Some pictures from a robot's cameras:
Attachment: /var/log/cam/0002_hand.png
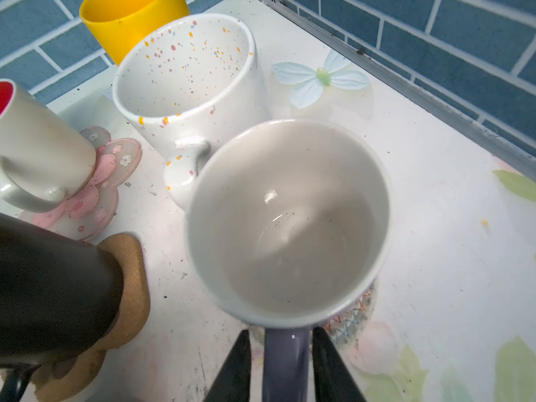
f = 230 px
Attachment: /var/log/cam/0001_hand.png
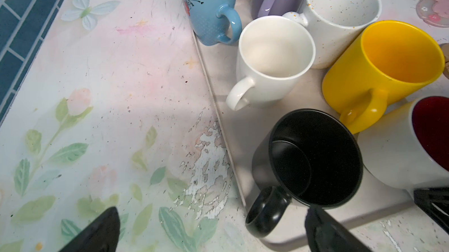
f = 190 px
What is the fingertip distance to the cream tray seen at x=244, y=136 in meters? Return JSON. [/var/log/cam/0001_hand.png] {"answer_m": 0.187}
